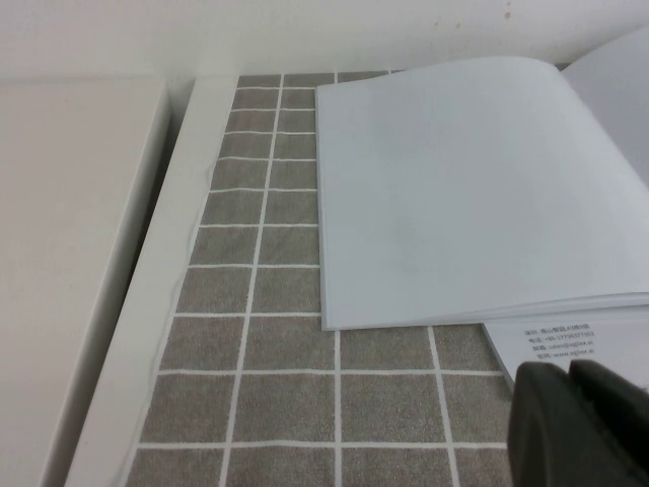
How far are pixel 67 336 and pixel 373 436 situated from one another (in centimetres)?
18.4

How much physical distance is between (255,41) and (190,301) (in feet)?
1.028

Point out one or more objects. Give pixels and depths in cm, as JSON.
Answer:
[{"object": "white ledge", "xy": [153, 305], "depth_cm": 36.7}]

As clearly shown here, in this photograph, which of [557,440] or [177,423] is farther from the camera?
[177,423]

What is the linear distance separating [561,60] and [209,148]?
34.3cm

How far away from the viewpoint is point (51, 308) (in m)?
0.368

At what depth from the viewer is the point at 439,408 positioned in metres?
0.300

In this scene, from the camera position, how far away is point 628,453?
8.2 centimetres

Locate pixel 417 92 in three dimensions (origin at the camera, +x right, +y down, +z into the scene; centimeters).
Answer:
(8.5, -14.3, 54.9)

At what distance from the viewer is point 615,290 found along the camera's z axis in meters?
0.337

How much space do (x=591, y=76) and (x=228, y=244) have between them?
0.363 metres

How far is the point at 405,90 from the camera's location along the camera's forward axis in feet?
1.823

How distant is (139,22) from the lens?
57.1 centimetres

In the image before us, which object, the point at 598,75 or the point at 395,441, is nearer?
the point at 395,441

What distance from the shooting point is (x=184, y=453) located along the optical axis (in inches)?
11.35

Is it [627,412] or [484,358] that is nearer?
[627,412]

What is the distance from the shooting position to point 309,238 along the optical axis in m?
0.409

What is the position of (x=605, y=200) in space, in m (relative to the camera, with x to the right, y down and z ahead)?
(0.185, -0.034, 0.401)
